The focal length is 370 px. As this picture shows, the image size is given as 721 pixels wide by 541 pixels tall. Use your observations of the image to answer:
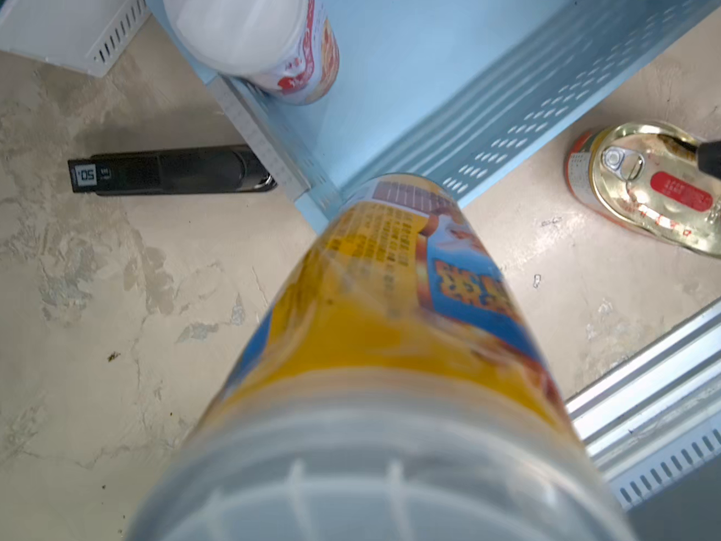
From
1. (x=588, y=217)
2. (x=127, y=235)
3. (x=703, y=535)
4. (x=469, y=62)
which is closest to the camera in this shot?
(x=469, y=62)

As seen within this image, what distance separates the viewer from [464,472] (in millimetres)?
55

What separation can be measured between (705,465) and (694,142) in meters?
0.298

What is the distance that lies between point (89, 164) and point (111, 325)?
14.0cm

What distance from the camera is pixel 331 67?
246 millimetres

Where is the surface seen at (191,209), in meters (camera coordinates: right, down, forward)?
(-0.140, -0.049, 0.315)

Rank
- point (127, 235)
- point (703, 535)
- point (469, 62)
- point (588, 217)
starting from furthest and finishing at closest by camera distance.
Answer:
point (703, 535) → point (127, 235) → point (588, 217) → point (469, 62)

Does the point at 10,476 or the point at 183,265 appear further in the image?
the point at 10,476

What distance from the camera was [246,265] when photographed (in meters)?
0.325

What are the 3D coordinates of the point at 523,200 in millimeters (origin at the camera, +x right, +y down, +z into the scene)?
(137, -55, 297)

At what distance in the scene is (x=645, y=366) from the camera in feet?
1.079

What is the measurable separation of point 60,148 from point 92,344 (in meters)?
0.160

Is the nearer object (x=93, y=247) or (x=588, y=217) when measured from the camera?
(x=588, y=217)

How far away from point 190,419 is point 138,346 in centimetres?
8.0

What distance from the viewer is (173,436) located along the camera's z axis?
37.2cm

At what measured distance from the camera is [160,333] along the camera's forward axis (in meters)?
0.345

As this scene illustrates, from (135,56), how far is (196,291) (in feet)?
0.593

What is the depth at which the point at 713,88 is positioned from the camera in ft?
0.874

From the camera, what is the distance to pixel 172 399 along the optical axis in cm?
36.2

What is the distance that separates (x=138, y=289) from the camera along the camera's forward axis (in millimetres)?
336

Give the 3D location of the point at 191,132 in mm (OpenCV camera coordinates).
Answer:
(-135, -105, 299)
